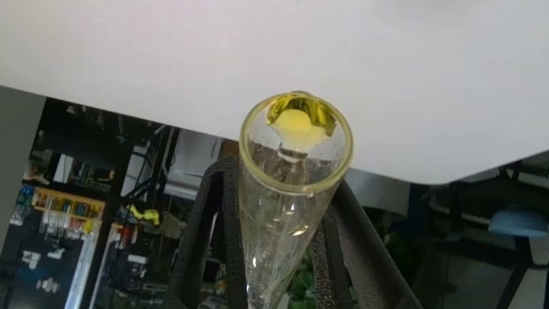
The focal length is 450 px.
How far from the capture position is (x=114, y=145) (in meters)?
1.670

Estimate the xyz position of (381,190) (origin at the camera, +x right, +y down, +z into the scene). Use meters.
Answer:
(0.557, 0.196, 2.435)

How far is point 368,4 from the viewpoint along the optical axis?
21.9 centimetres

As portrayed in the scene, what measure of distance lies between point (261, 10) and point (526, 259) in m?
2.241

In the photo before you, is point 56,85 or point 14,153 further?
point 14,153

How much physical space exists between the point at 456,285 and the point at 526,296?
80.2 cm

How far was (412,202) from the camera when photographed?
2.288 metres

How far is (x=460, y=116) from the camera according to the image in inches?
12.36

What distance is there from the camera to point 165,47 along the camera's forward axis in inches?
12.05

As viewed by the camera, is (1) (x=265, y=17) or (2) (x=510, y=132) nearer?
(1) (x=265, y=17)

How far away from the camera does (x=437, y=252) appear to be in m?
2.161

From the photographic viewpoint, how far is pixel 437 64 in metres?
0.257

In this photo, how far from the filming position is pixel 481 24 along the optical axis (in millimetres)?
216

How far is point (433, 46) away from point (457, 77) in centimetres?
3.5

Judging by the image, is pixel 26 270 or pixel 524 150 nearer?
pixel 524 150

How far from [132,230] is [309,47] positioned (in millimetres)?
2062

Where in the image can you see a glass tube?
(289, 177)

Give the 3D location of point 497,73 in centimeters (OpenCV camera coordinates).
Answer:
(11.8, -4.2, 25.4)
